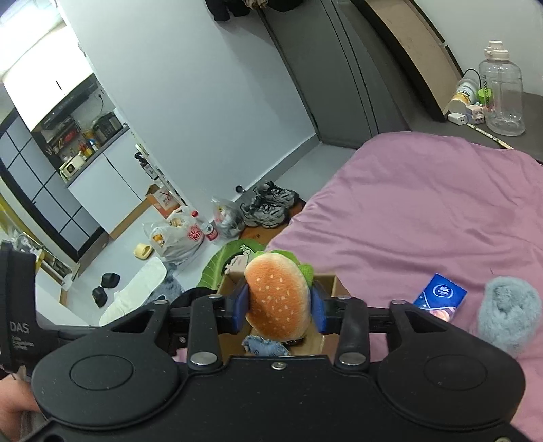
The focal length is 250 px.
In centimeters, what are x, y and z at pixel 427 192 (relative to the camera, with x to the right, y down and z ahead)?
(24.3, -5.2, 36.4)

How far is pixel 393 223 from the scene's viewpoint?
1.195ft

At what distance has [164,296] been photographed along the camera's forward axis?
115.1 centimetres

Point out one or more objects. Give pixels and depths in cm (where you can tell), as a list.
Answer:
- burger plush (277, 299): 12.4 cm
- fluffy blue plush (509, 313)

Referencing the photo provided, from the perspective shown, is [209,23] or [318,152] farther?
[318,152]

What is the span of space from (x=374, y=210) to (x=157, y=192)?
161.2cm

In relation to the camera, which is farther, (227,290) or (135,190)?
(135,190)

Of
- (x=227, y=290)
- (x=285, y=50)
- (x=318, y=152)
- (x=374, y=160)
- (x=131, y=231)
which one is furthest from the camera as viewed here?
(x=131, y=231)

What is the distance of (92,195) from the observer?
1.887 meters

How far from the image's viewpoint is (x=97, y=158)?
181.5 centimetres

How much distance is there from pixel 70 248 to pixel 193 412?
10.641 feet

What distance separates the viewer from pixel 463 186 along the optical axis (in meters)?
0.332

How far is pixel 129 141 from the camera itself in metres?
1.953

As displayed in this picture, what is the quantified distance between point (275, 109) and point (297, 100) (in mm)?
179

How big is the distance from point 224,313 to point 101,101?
297.0 cm

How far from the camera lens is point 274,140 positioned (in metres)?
1.459

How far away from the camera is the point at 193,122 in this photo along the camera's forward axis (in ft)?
3.816

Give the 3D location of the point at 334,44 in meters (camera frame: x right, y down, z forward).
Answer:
(0.263, -0.854, 0.967)
